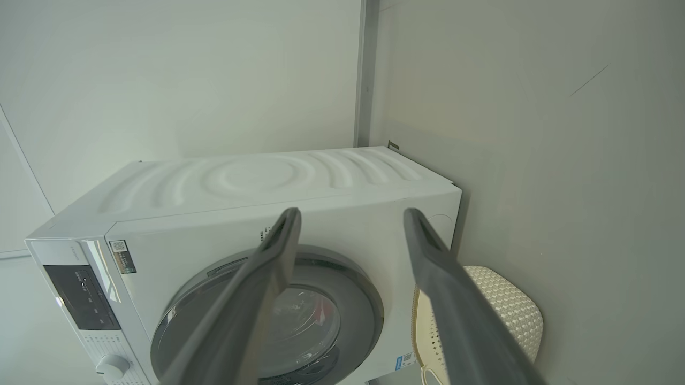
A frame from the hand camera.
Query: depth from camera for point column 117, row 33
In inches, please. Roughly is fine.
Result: 23 in
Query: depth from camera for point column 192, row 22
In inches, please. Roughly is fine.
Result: 24 in
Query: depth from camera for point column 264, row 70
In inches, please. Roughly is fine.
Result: 28 in
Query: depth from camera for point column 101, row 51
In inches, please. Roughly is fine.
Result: 23 in
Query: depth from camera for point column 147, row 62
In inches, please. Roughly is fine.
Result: 25 in
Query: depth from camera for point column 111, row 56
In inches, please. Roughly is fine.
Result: 24 in
